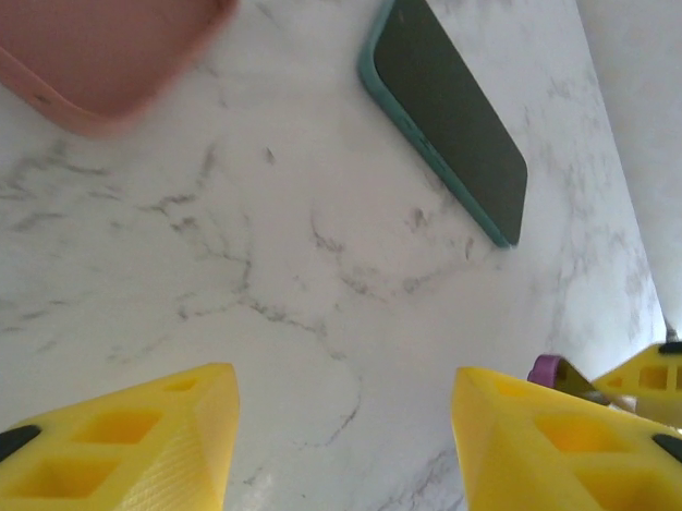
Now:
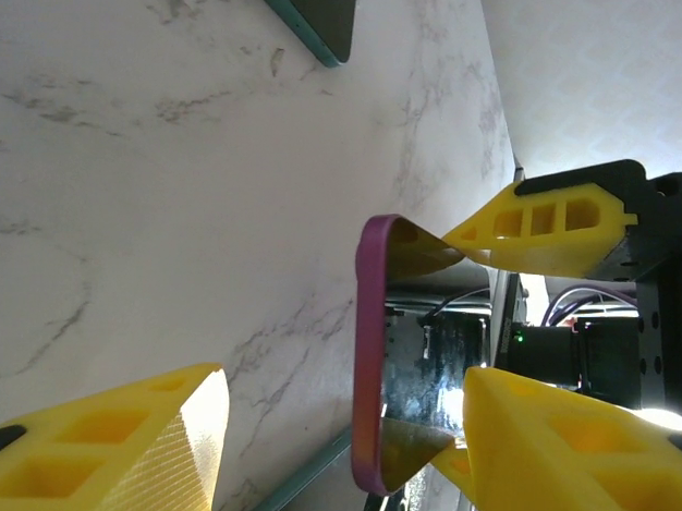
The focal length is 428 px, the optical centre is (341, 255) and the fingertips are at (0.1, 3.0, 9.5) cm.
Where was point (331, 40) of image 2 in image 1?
[507, 231]
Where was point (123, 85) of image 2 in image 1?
[389, 270]
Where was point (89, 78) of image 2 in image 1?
[375, 267]
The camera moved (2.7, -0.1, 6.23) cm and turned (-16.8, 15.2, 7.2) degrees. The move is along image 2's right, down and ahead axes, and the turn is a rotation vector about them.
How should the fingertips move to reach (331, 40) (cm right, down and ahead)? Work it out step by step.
Same point in image 1: (507, 231)
Lens distortion: small
Corrected for the turn = (507, 231) rotated by (16.8, -15.2, -7.2) degrees = (380, 91)
Parallax in y = 91 - 40 = 51 px
Pixels from centre = 91 - 255 = -164 px
Depth = (focal length * move down - pixels from centre * move ahead) / parallax = (428 * (-0.1) - (-164) * 6.23) / 51 = (-42.8 - (-1021.72)) / 51 = 978.92 / 51 = 19.2 cm
Right of the camera = (x - centre x) * depth / focal length = (331 - 341) * 19.2 / 428 = -0.4 cm
Down from the camera = (y - centre y) * depth / focal length = (40 - 255) * 19.2 / 428 = -9.6 cm
From the fingertips = (right, down, depth) - fingertips = (-0.4, -9.6, 19.2) - (0.1, 3.0, 9.5) = (-0.5, -12.6, 9.7) cm
Is that point where the fingertips would close? no
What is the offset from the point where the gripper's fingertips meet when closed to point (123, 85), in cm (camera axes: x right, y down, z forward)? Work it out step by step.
Same point in image 1: (389, 270)
Lens distortion: small
Corrected for the turn = (389, 270) rotated by (16.8, -15.2, -7.2) degrees = (267, 142)
Parallax in x = 267 - 123 = 144 px
Pixels from centre = 267 - 341 = -74 px
Depth = (focal length * move right - pixels from centre * move ahead) / parallax = (428 * 2.7 - (-74) * 6.23) / 144 = (1155.6 - (-461.02)) / 144 = 1616.62 / 144 = 11.2 cm
Right of the camera = (x - centre x) * depth / focal length = (123 - 341) * 11.2 / 428 = -5.7 cm
Down from the camera = (y - centre y) * depth / focal length = (85 - 255) * 11.2 / 428 = -4.4 cm
From the fingertips = (right, down, depth) - fingertips = (-5.7, -4.4, 11.2) - (0.1, 3.0, 9.5) = (-5.8, -7.4, 1.7) cm
Is that point where the fingertips would close? no
